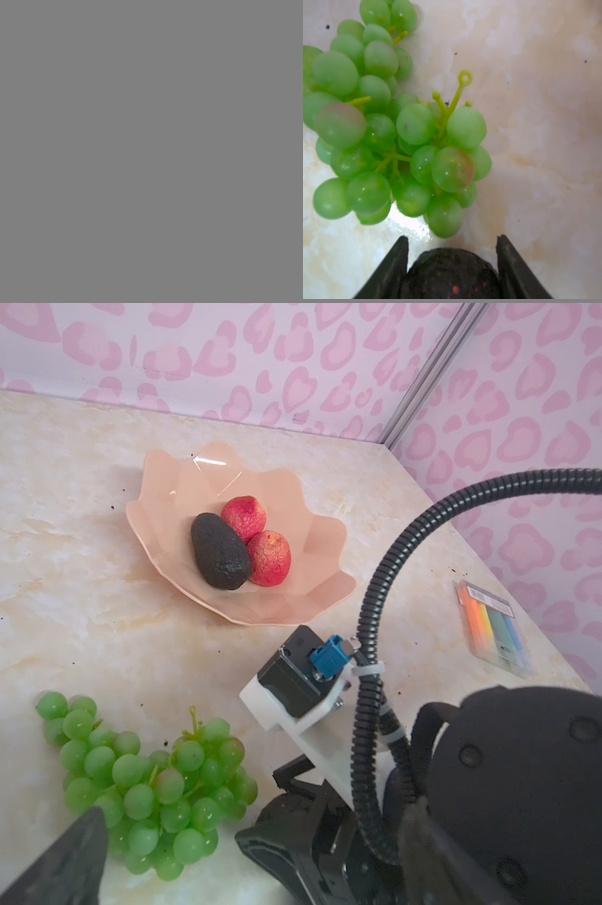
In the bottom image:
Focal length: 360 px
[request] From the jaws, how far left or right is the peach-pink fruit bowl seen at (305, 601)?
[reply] Roughly 6.1cm right for the peach-pink fruit bowl seen at (305, 601).
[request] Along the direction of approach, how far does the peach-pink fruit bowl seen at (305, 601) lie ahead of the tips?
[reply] The peach-pink fruit bowl seen at (305, 601): 29.5cm.
